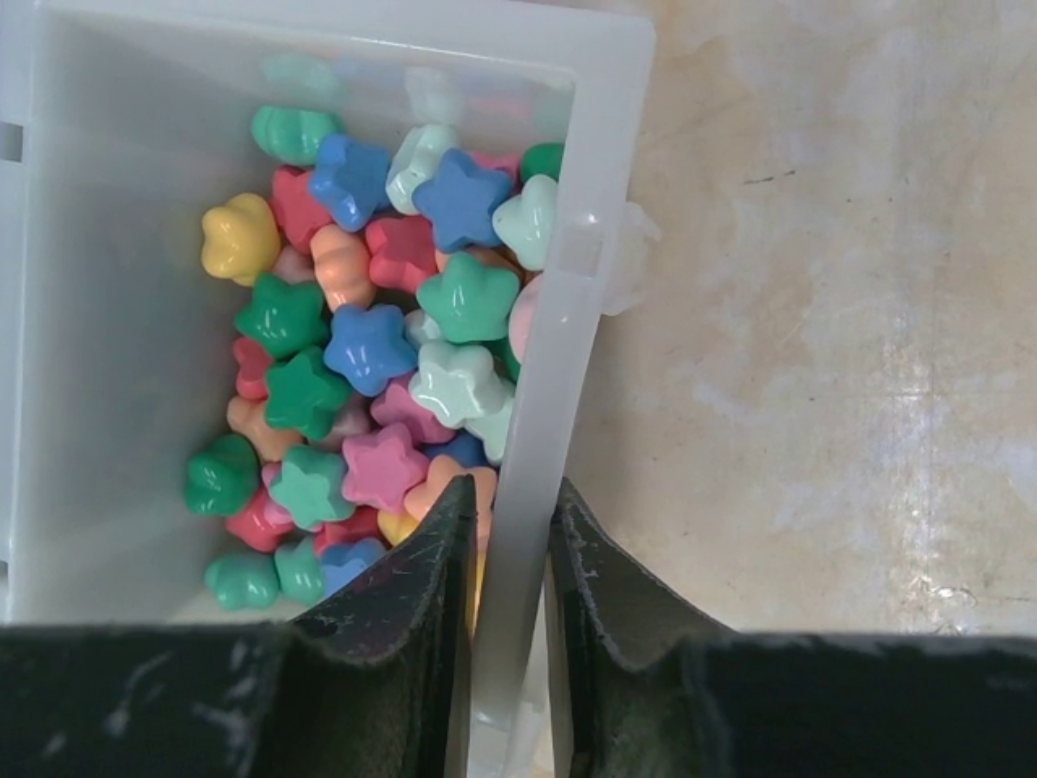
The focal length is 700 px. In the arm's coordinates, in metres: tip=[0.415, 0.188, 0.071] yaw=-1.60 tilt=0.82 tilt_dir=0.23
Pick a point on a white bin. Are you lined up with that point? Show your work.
White bin: pixel (135, 81)
Where the gripper would land if it went straight down: (566, 453)
Offset right in the picture ≈ -0.081 m
Offset up in the picture ≈ 0.086 m
Picture right, in the arm's axes = (cos(yaw), sin(yaw)) = (cos(-1.60), sin(-1.60)) = (-0.029, -1.000)
Picture up, in the arm's axes = (-sin(yaw), cos(yaw)) = (1.000, -0.029)
Move = offset right × picture right + offset up × picture up = -0.081 × (-0.029, -1.000) + 0.086 × (1.000, -0.029) = (0.088, 0.079) m
New position = tip + move = (0.415, 0.188) + (0.088, 0.079) = (0.503, 0.267) m
Distance to move = √(0.088² + 0.079²) = 0.118 m
Lined up (within 0.02 m)? 0.118 ≥ 0.02, so no
